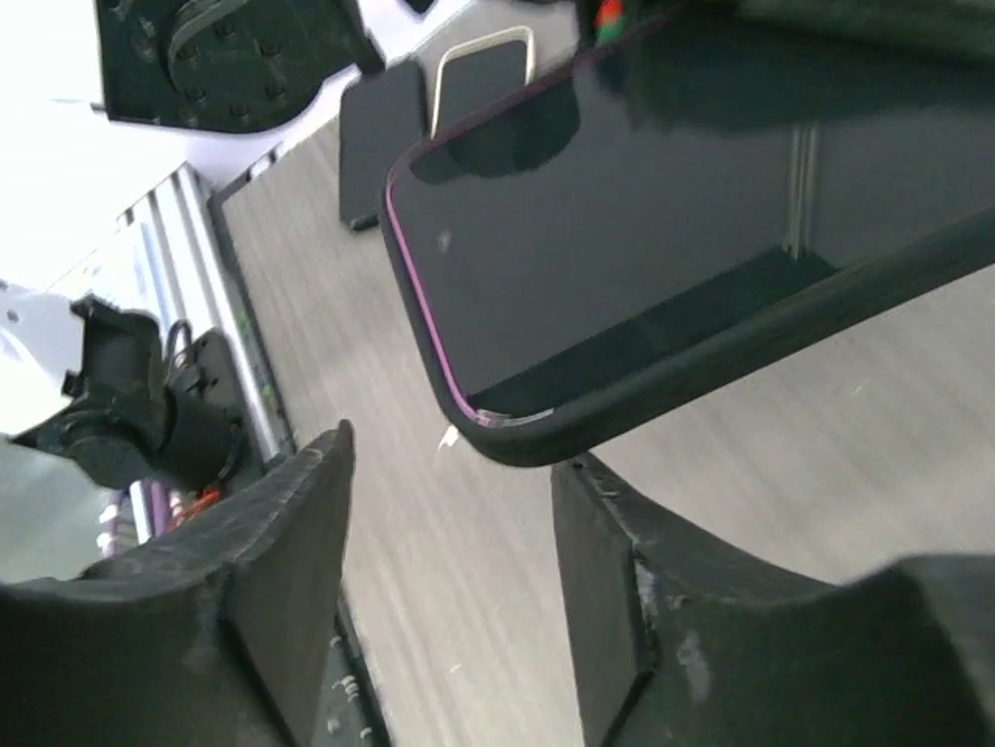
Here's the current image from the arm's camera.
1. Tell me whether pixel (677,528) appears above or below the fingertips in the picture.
below
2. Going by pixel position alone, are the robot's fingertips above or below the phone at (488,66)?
below
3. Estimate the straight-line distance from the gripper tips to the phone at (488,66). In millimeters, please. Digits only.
424
